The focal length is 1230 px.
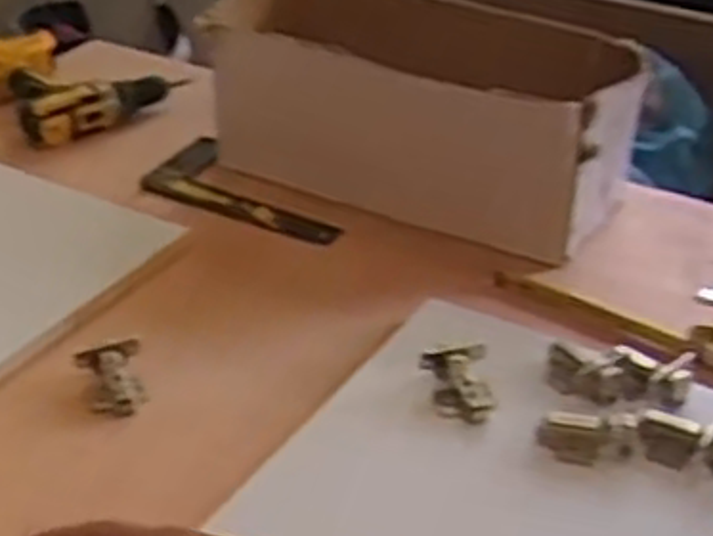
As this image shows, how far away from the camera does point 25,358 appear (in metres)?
1.087

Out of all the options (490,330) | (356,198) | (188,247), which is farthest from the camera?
(356,198)

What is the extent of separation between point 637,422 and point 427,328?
20.8 centimetres

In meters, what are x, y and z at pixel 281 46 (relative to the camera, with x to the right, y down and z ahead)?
(-0.078, -0.231, 1.284)

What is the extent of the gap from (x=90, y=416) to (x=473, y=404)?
0.329 meters

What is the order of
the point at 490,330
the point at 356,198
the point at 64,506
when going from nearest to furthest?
the point at 64,506, the point at 490,330, the point at 356,198

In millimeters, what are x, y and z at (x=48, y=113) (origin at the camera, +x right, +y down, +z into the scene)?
(-373, -187, 1473)

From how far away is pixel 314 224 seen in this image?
132.5 centimetres

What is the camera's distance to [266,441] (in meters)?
1.078

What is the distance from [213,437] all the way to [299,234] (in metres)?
0.316

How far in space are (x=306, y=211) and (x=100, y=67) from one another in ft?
1.545

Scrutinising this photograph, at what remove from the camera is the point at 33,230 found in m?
1.349

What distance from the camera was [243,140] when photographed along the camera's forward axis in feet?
4.659

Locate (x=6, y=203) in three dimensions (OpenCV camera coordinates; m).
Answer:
(-0.389, -0.071, 1.348)

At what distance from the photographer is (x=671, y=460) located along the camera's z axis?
997mm

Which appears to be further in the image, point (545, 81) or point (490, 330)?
point (545, 81)

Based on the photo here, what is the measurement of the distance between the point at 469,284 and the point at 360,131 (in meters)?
0.204

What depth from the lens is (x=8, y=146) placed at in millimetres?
1492

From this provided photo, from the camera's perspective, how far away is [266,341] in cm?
115.1

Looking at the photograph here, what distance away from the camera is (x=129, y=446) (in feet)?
3.406

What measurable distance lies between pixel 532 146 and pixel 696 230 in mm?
202

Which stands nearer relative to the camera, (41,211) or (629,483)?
(629,483)
